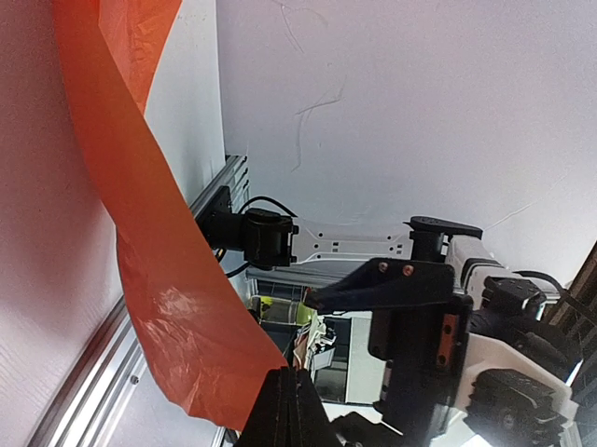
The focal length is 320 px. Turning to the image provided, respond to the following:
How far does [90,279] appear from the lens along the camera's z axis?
270 millimetres

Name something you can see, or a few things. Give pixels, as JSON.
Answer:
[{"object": "paper", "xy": [141, 234]}]

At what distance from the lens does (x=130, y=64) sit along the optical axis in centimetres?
28.2

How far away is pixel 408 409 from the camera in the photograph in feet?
0.557

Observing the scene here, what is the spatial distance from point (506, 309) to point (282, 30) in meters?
0.530

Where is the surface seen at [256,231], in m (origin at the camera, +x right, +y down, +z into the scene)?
(-0.051, 0.020, 0.471)

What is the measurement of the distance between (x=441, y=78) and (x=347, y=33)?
0.187 meters

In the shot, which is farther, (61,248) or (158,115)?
(158,115)

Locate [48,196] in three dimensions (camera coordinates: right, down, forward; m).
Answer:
(-0.200, -0.018, 0.210)

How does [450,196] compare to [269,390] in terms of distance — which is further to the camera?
[450,196]

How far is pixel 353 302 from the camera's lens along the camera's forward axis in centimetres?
15.2

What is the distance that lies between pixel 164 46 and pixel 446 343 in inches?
16.84

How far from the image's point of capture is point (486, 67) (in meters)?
0.458

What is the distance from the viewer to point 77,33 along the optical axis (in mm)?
167

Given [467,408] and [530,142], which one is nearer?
[467,408]

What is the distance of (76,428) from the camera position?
0.215 meters

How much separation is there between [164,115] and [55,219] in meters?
0.209

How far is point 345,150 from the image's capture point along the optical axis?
60.6cm
